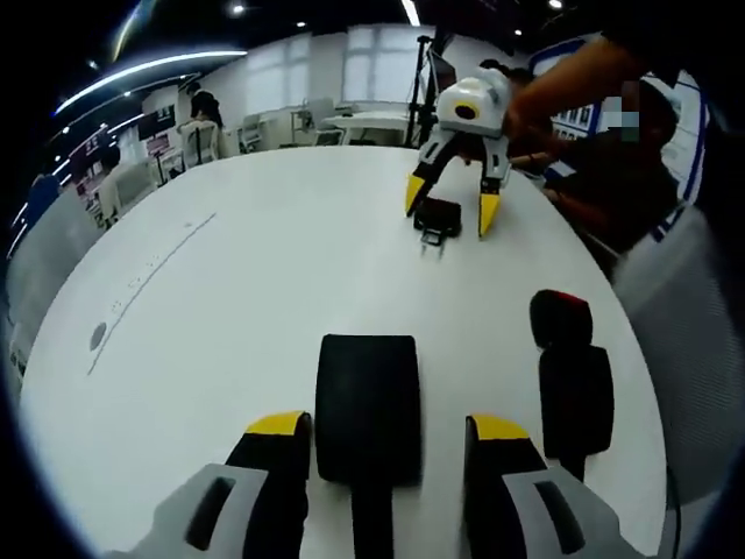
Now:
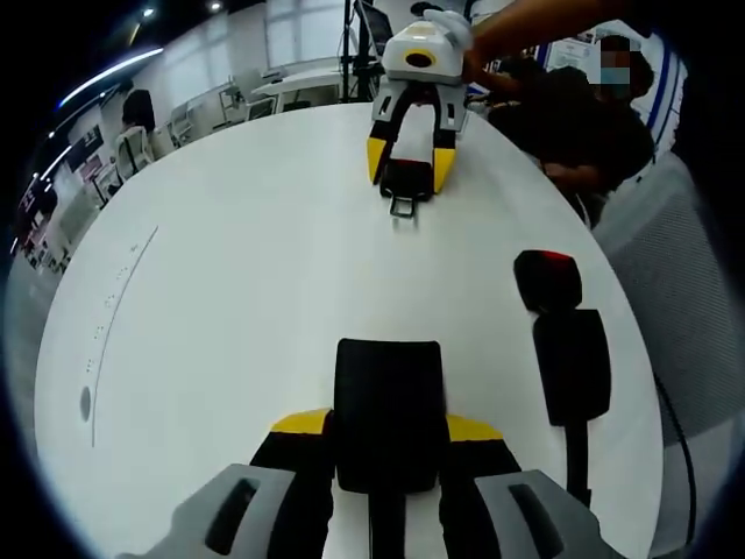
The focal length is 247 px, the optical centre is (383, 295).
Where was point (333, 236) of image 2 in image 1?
[367, 256]
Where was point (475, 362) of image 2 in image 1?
[476, 385]
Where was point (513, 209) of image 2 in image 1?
[540, 257]
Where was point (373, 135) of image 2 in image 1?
[415, 174]
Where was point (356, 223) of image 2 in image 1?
[391, 248]
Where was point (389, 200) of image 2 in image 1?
[420, 232]
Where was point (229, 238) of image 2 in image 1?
[275, 240]
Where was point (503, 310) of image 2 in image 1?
[513, 343]
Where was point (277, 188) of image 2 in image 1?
[327, 208]
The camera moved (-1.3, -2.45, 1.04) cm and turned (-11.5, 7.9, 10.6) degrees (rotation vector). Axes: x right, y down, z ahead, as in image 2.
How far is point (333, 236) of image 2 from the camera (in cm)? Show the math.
In image 1: (367, 256)
Lens distortion: small
Corrected for the turn = (367, 256) rotated by (11.5, -7.9, -10.6) degrees = (318, 209)
Disparity in y = 209 - 236 = -27 px
Pixels from centre = 209 - 295 = -86 px
Depth = (focal length × move down - pixels from centre × move ahead) / disparity = (247 × (-2.45) - (-86) × 1.04) / (-27) = (-605.15 - (-89.44)) / (-27) = -515.71 / (-27) = 19.1 cm
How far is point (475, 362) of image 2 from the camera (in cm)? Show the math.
In image 1: (476, 385)
Lens distortion: too large to triangulate
Depth by eye ≈ 13.9 cm
